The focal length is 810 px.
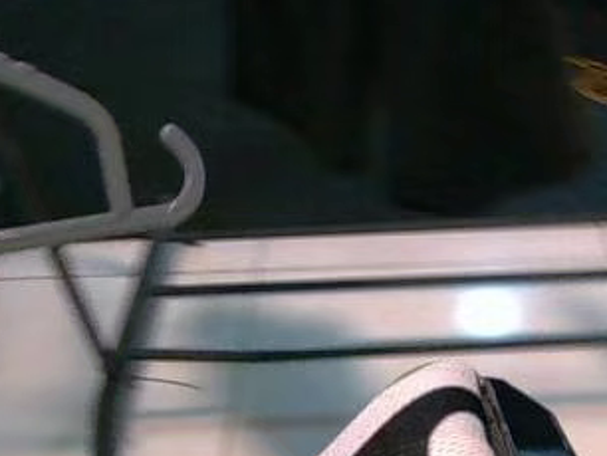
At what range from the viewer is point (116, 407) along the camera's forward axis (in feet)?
3.017

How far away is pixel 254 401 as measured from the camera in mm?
978

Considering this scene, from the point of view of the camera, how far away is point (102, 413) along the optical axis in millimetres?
903

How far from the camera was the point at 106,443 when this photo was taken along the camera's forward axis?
89.4cm
